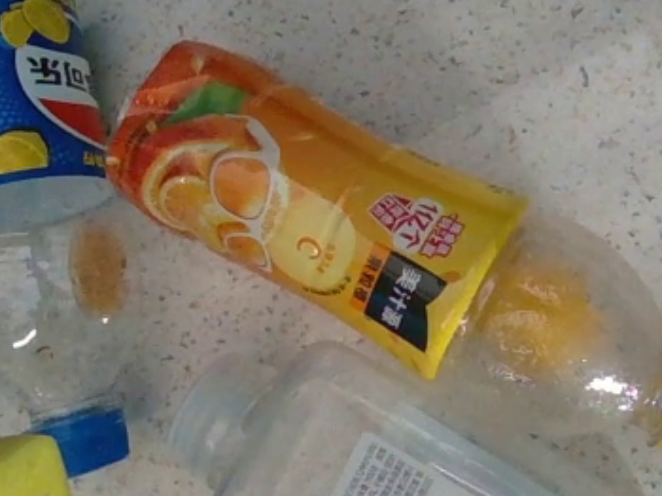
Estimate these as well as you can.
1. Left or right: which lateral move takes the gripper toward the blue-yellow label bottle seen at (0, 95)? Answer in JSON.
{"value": "left"}
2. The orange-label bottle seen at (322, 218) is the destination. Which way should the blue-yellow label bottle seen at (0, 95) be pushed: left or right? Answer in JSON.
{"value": "right"}
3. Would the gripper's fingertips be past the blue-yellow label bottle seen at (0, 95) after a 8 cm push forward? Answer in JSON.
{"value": false}
